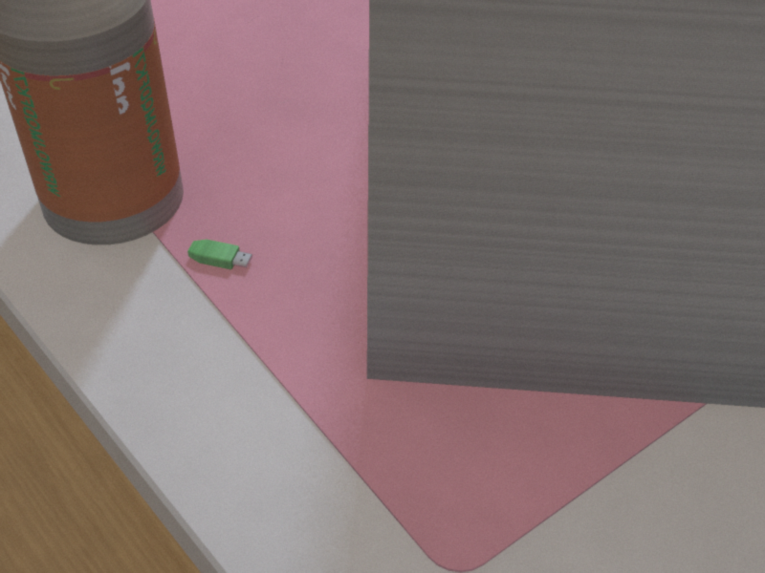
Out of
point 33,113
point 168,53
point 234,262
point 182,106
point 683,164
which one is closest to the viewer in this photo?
point 683,164

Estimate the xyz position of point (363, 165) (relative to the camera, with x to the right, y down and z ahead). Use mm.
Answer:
(-10, -62, 507)

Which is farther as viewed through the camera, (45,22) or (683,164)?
(45,22)

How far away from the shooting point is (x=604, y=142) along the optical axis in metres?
0.314

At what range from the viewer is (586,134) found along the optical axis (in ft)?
1.023

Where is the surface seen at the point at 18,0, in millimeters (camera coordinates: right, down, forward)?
(-141, -111, 382)

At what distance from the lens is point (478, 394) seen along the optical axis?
0.407 m

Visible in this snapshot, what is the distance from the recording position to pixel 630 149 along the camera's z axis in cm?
31.5

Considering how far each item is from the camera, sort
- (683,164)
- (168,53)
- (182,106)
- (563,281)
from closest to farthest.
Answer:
(683,164)
(563,281)
(182,106)
(168,53)

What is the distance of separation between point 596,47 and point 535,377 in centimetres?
15.6

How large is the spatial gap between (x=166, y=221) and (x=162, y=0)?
0.206m

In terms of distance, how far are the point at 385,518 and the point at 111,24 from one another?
22.1 cm

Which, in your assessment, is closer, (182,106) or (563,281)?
(563,281)

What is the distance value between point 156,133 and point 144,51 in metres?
0.041

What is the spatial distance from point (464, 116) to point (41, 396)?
1344mm

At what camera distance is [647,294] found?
36.2 cm

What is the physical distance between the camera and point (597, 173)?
0.323m

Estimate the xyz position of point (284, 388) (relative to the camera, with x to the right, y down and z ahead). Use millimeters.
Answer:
(-41, 42, 410)

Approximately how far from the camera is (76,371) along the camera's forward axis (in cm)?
41.4

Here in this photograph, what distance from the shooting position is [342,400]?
404 mm

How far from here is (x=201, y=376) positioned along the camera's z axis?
1.356 ft

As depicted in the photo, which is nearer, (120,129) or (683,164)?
(683,164)

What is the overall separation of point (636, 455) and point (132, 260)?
0.242 metres
